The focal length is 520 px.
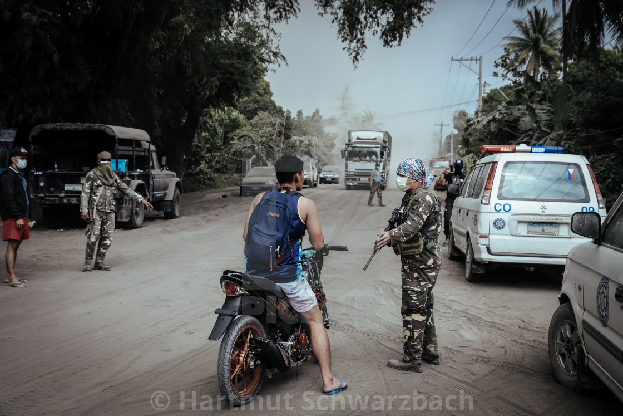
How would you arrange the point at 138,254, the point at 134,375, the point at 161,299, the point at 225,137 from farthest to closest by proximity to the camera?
1. the point at 225,137
2. the point at 138,254
3. the point at 161,299
4. the point at 134,375

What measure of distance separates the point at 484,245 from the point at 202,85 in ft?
56.5

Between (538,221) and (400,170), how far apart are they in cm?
355

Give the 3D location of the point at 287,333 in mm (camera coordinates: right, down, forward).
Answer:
(-195, 1011, 4160)

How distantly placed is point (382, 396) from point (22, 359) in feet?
10.7

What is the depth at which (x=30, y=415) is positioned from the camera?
3.60 metres

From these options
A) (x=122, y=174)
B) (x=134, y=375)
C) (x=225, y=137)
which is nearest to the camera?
(x=134, y=375)

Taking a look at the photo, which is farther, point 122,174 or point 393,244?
point 122,174

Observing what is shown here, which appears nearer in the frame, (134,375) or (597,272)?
(597,272)

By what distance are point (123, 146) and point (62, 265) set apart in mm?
6277

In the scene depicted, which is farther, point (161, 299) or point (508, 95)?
point (508, 95)

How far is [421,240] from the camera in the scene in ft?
14.8

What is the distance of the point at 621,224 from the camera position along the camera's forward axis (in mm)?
3596

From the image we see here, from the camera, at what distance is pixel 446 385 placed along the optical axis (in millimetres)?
4234

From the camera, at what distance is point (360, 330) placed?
5715mm

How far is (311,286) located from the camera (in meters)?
4.45

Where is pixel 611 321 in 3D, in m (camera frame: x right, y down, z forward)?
(1.90, 0.71, 3.26)

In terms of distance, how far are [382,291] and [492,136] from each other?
78.5 feet

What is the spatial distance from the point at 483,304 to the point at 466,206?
213 centimetres

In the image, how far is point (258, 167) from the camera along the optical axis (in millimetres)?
26328

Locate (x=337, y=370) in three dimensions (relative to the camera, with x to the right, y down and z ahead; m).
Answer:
(0.23, 1.42, 4.52)

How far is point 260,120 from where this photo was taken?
4619 cm

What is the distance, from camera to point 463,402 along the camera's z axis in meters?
3.90
